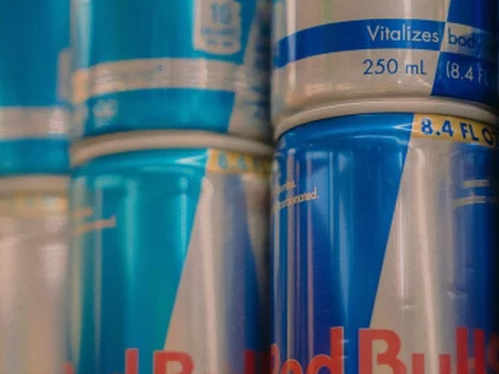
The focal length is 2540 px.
What's the distance to the can lid at (390,107) from the camera position?
a. 0.340 m
b. 0.590 m
b
I'd like the real length of the can lid at (390,107), please.
a. 0.051 m
b. 0.079 m
a
